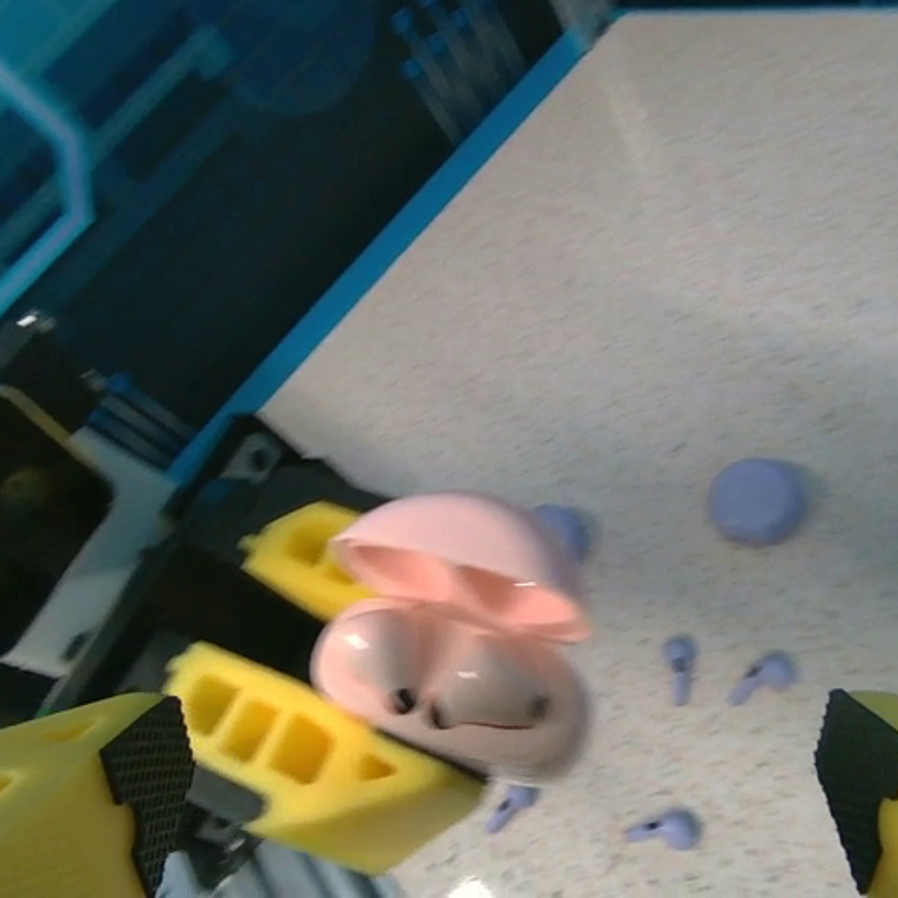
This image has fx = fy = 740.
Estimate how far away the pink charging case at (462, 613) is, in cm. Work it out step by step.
True size ≈ 4.3 cm
Endpoints: (440, 753), (482, 497)
Size in the image = √((482 - 440)² + (753 - 497)²) = 259 px
Distance from the camera = focal length × true size / size in the image = 740 × 4.3 / 259 = 12.3 cm
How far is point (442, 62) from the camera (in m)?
0.76
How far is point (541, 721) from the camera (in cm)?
11.1
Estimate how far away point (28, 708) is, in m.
0.26
